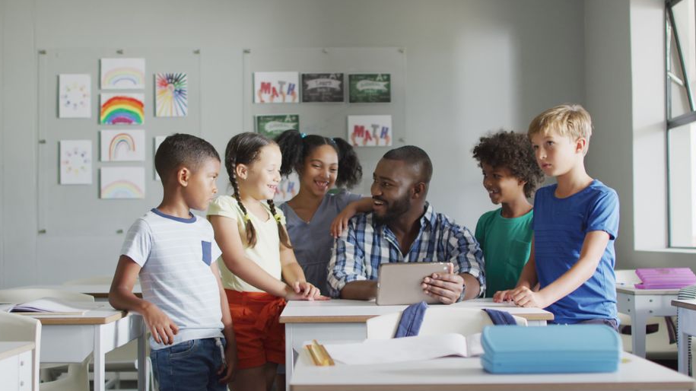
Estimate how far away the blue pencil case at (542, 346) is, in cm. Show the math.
Edges: (482, 349), (622, 347)
Actual size ≈ 24.6 cm
Size in pixels = √((622 − 482)² + (349 − 347)²) = 140 px
Focal length ≈ 720 px
Depth = focal length × actual size ÷ size in pixels = 720 × 24.6 ÷ 140 = 126.5 cm
